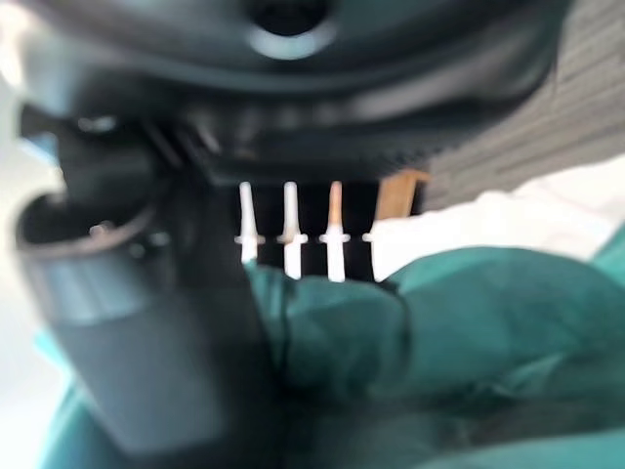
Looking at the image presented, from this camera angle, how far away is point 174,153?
0.066 meters

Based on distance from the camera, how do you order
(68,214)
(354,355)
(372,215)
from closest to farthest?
(68,214) < (354,355) < (372,215)

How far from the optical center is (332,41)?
0.051m

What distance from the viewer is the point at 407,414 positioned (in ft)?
0.295

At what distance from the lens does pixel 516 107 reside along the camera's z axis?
0.219 feet

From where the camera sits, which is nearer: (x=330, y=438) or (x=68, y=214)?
(x=68, y=214)

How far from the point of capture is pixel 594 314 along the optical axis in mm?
91

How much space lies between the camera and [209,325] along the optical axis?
0.070m

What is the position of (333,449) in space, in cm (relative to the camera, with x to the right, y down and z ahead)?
(0.7, 5.9, 8.5)

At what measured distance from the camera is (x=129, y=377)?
0.223 feet

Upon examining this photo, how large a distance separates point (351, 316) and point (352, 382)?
0.020 meters

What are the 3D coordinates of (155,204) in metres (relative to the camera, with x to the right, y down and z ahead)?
(-0.033, -0.009, 0.062)

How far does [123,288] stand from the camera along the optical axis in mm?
61

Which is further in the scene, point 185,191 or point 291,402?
point 291,402

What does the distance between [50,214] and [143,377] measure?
0.041m

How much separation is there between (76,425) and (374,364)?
95 millimetres

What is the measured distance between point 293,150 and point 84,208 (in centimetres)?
4.7

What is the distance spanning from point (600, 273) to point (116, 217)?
14.1 centimetres

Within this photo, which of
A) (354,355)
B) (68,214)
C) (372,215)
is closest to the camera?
(68,214)

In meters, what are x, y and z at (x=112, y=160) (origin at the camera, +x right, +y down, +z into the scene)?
(-0.042, -0.018, 0.063)

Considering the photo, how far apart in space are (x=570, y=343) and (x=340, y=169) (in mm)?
89

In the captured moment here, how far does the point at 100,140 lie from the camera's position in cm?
6.2

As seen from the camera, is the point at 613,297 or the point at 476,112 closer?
the point at 476,112
